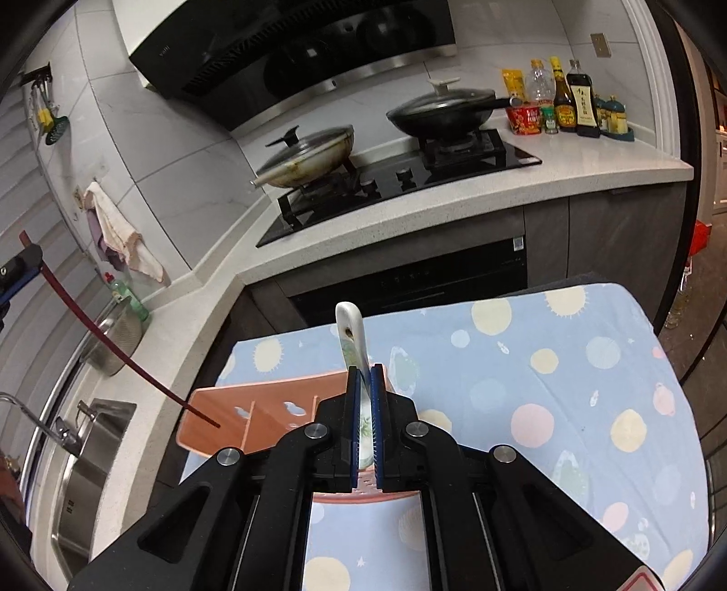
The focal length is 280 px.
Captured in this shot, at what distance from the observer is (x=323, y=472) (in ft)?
0.211

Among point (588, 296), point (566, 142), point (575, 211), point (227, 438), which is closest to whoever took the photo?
point (227, 438)

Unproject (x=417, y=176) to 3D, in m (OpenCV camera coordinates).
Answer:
(0.133, -0.327, 0.652)

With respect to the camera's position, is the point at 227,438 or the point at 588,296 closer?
the point at 227,438

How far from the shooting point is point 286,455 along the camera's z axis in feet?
0.211

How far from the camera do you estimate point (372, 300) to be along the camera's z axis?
691 mm

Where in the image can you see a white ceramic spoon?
(349,325)

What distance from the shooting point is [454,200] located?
1.613 feet

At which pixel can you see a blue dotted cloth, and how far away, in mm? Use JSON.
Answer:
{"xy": [545, 363], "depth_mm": 263}

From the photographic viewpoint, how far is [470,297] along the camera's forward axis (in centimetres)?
65.8

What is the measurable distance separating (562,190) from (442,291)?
369 mm

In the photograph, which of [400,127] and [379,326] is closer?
[379,326]

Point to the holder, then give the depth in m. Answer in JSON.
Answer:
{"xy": [254, 409], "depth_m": 0.219}

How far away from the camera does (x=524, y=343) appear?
292mm

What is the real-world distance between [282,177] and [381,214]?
12.56 inches

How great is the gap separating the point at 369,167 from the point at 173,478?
103.3cm

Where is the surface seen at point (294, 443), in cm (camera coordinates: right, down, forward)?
(-2.0, 3.8, 7.0)

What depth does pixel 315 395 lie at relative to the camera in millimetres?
203

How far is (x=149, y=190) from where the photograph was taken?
529mm

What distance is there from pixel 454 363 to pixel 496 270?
380mm
